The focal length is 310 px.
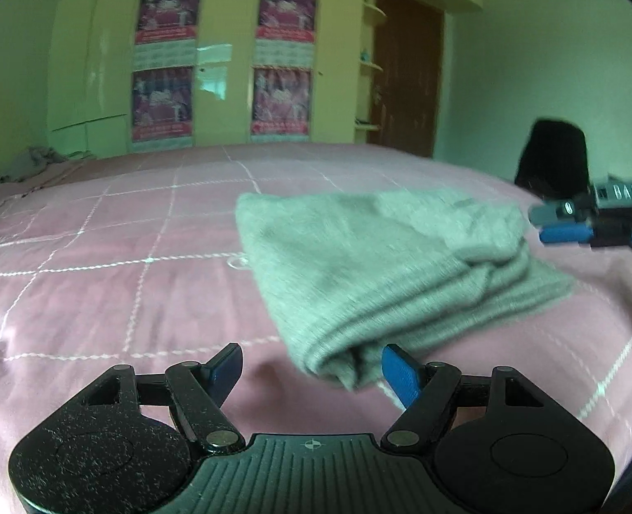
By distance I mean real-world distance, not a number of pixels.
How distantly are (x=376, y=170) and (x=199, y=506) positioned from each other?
982 mm

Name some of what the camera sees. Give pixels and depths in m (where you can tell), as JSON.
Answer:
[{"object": "pink bedspread", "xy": [107, 246]}, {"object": "grey pants", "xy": [379, 275]}, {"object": "dark chair", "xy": [555, 159], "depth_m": 1.699}, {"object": "brown door", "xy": [404, 72], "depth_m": 2.564}]

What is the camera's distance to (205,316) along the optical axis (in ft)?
0.742

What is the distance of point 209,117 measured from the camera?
1738 millimetres

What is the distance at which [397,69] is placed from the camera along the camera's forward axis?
8.300 feet

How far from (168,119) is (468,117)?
264.8cm

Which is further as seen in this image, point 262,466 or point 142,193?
point 142,193

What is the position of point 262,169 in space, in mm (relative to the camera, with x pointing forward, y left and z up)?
(844, 147, 245)

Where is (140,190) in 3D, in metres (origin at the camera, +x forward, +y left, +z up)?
(0.635, 0.402, 0.158)

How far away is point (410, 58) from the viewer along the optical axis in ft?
8.223

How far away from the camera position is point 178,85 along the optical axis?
156.1 cm

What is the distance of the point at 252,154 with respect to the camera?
105.9cm

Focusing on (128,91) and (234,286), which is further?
(128,91)

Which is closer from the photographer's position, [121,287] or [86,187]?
[121,287]

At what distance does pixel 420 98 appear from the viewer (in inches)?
108.87

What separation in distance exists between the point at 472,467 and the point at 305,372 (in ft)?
0.449

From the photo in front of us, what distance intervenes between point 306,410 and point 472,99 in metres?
3.274

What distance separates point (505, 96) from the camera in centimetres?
217.7
